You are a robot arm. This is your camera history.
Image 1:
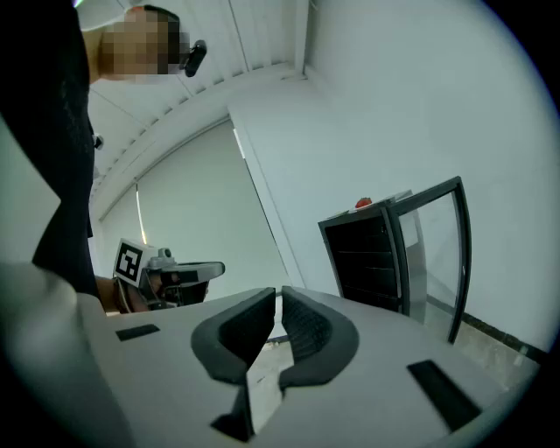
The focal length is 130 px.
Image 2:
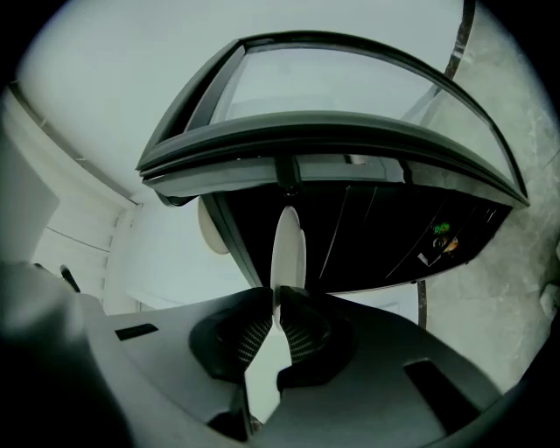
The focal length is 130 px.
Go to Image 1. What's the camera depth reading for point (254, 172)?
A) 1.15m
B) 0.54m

A

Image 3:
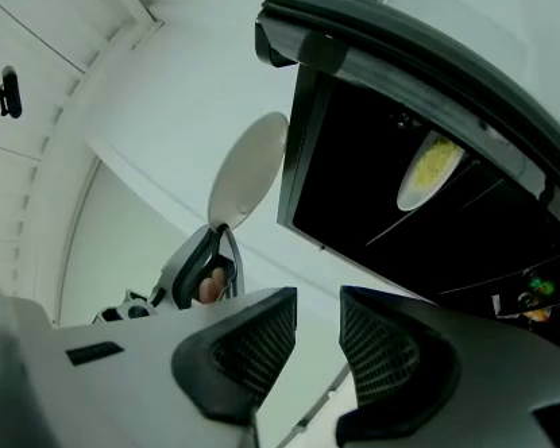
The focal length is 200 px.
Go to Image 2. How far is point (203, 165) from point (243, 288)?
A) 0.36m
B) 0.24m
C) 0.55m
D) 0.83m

D

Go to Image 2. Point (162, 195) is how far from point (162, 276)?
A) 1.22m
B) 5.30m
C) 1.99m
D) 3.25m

A

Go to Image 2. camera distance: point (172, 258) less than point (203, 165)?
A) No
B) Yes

A

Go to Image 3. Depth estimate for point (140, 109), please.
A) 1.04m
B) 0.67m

A

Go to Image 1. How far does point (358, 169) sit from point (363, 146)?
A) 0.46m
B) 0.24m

B

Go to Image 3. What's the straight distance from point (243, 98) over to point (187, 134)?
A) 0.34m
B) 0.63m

A

